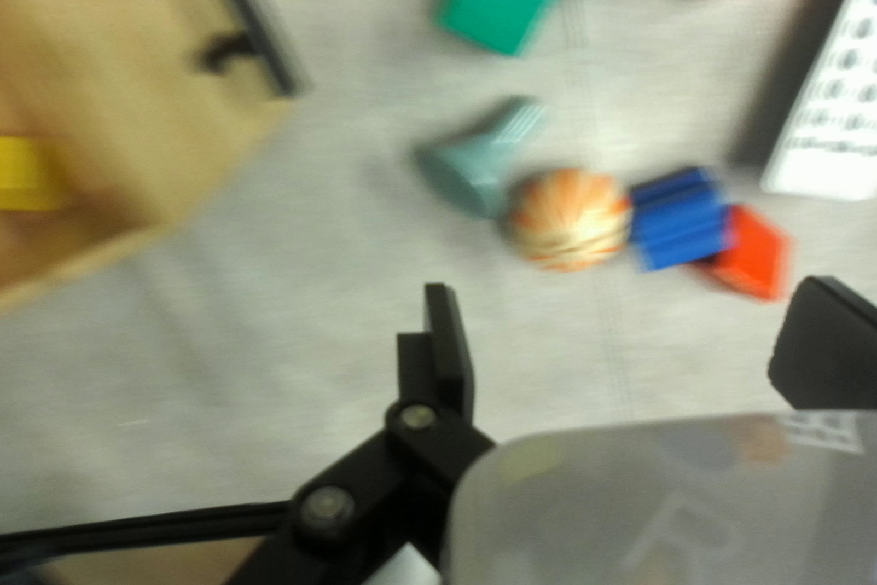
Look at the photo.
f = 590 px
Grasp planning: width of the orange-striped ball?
6.1 cm
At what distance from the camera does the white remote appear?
25.1 cm
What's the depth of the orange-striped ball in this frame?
28.3 cm
